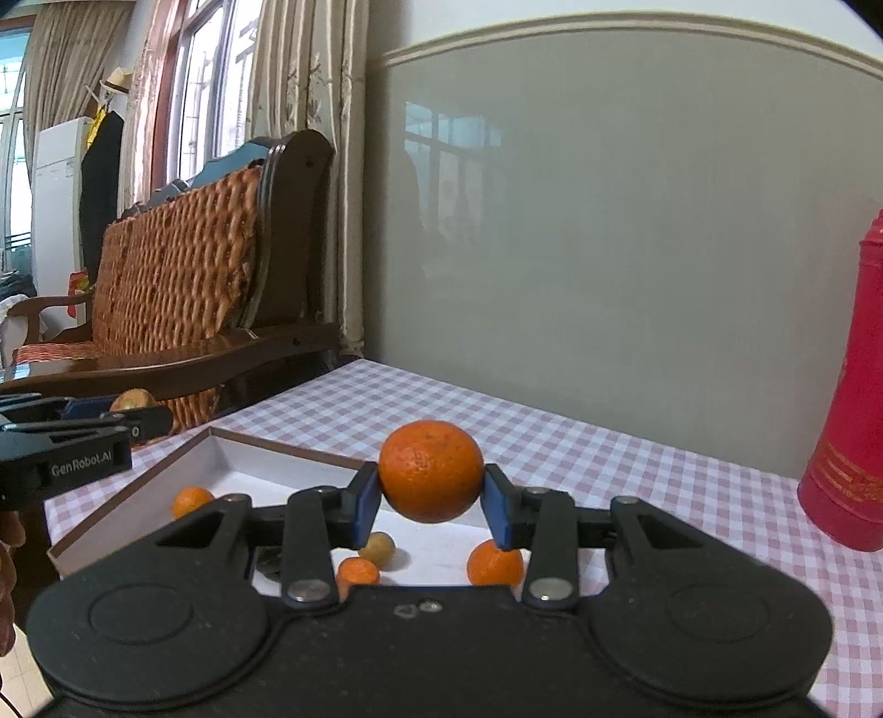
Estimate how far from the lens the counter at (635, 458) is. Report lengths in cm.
Roughly 40.9 cm.
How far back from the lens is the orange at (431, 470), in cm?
12.4 cm or so.
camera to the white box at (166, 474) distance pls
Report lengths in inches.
Around 11.5 in.
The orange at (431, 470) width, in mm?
34 mm, roughly.
